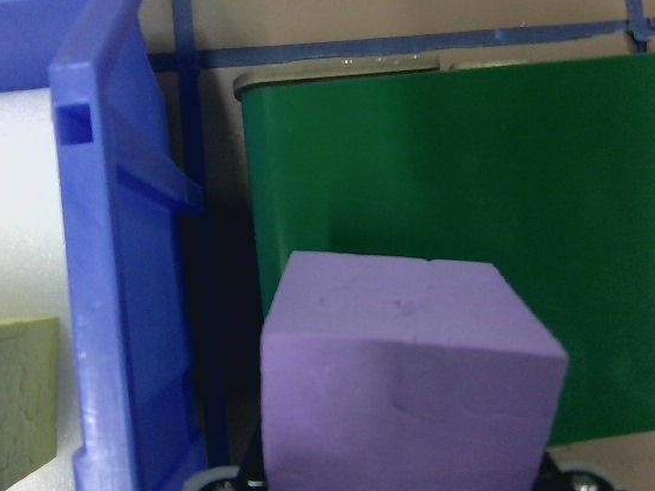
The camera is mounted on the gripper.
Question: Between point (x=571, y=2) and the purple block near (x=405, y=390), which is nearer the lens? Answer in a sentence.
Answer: The purple block near (x=405, y=390) is closer to the camera.

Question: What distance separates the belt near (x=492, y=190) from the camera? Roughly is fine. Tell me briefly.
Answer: Depth: 0.21 m.

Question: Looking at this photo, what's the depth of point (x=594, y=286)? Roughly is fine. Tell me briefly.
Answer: Maybe 0.21 m.

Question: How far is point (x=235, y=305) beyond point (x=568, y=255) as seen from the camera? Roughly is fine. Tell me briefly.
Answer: About 0.06 m further away.

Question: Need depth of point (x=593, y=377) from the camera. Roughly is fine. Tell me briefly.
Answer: About 0.20 m from the camera.

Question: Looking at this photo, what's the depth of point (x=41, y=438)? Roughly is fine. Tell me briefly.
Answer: Close to 0.22 m.

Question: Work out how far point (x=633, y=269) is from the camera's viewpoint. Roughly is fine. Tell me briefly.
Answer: About 0.21 m.

